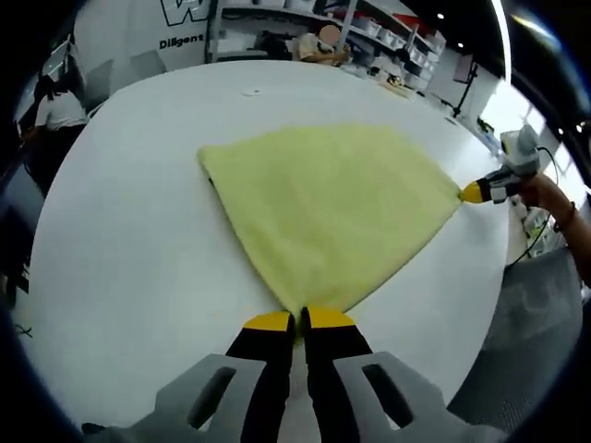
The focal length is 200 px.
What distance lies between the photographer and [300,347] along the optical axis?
0.108 meters

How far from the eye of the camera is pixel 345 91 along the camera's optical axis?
1.641ft

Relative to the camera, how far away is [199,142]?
21.8 cm

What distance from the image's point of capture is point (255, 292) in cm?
12.9

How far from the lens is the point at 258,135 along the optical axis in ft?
0.799

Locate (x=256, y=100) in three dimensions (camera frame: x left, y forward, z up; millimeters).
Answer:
(87, 329, 241)

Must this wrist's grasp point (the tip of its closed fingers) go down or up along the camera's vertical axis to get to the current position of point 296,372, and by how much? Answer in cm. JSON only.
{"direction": "down", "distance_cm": 4.8}

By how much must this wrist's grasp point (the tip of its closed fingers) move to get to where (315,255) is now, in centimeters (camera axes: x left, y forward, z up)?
(-1.4, 2.1, 2.5)

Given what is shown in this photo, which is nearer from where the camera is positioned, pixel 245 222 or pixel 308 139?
pixel 245 222

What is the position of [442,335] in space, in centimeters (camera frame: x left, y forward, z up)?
(-13.5, 12.4, -10.8)

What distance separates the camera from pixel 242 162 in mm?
195

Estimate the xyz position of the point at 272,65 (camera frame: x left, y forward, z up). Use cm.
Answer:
(11.6, 63.9, 67.2)

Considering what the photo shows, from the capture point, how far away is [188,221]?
0.495 feet

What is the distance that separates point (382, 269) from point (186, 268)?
0.513ft

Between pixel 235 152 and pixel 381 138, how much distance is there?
0.247m

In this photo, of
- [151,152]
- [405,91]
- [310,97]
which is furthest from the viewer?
[405,91]

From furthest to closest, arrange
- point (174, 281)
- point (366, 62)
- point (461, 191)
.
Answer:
1. point (366, 62)
2. point (461, 191)
3. point (174, 281)

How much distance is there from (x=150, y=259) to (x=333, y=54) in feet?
7.403

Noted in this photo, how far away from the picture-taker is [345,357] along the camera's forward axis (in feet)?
0.200

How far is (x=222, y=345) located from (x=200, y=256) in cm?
6.9

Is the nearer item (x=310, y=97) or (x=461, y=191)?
(x=461, y=191)

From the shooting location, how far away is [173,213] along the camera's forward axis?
15.1 cm

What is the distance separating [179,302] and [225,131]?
0.227 m

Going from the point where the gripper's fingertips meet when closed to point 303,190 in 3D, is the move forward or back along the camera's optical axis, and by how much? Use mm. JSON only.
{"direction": "forward", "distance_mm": 59}

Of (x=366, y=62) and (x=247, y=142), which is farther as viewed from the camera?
(x=366, y=62)

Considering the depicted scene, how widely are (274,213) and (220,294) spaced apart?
7.8 centimetres

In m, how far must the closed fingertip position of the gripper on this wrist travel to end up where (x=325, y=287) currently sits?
0.022
